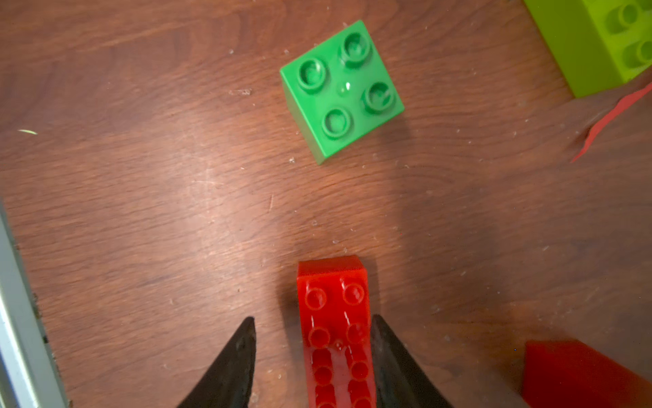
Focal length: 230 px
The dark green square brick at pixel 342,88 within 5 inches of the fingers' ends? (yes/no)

yes

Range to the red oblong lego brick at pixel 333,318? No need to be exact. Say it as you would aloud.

four inches

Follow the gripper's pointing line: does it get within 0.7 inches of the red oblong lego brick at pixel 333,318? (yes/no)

yes

